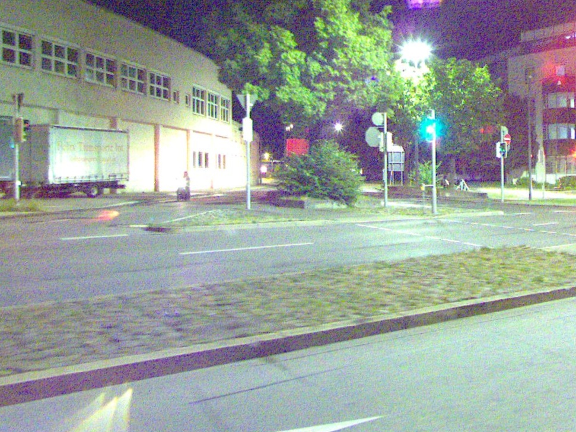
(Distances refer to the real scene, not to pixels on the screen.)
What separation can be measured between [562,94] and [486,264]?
2825 inches

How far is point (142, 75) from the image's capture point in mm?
42256

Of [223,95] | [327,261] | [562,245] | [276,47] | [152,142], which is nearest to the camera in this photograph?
[327,261]

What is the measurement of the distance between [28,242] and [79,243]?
1.01m

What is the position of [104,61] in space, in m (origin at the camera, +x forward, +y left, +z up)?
(37.85, 12.06, 9.72)

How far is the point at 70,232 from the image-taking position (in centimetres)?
1284

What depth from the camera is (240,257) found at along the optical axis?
9.64 metres

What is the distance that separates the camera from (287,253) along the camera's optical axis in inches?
399

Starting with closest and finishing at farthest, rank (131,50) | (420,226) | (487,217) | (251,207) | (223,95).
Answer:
1. (420,226)
2. (487,217)
3. (251,207)
4. (131,50)
5. (223,95)

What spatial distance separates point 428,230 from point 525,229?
2.70m

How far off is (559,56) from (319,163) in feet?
179

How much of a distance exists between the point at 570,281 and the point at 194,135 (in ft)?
153

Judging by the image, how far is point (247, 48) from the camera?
24587mm

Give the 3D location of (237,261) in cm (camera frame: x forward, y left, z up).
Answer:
(924, 79, -68)

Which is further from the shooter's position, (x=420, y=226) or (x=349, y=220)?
(x=349, y=220)

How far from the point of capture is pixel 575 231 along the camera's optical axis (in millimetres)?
14648

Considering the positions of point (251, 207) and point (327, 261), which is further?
point (251, 207)

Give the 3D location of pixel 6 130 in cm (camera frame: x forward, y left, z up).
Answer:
(2678, 1289, 379)

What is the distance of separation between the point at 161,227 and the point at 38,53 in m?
22.9

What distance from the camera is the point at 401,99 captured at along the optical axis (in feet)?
150

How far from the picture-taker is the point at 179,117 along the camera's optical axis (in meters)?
47.8

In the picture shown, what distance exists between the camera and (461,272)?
7.51 m
